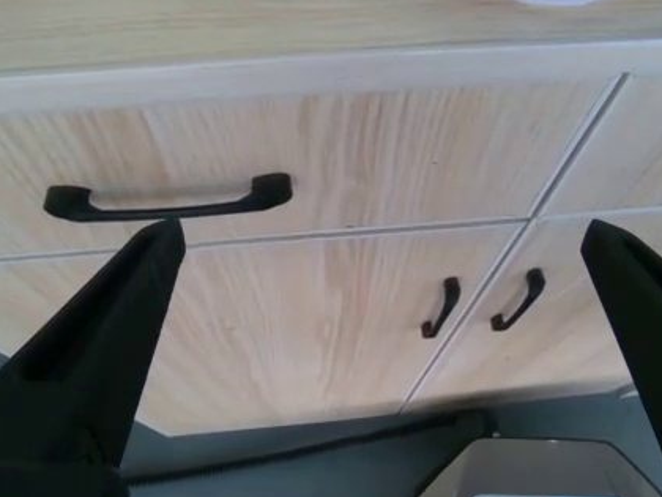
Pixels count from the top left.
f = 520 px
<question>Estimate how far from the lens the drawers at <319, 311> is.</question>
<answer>18.3 in</answer>
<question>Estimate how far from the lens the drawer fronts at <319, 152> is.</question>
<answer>10.5 in</answer>
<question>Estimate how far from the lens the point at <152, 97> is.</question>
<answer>8.8 in</answer>
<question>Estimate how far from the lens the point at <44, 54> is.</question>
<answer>8.2 in</answer>
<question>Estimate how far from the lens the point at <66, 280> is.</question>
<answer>14.6 in</answer>
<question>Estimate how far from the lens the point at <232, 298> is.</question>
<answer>16.8 in</answer>
